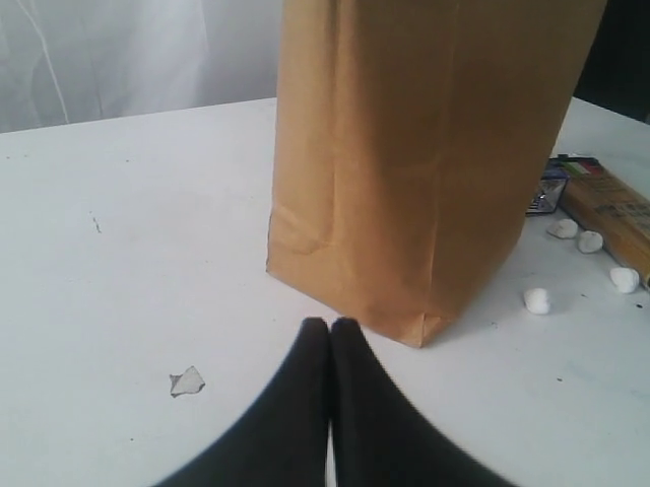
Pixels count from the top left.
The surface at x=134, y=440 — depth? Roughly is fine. 11 inches.
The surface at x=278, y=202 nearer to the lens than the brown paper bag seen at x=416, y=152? No.
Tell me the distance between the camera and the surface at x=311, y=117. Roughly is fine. 12 inches.
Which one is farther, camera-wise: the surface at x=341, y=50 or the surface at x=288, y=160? The surface at x=288, y=160.
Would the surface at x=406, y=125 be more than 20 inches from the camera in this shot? No.
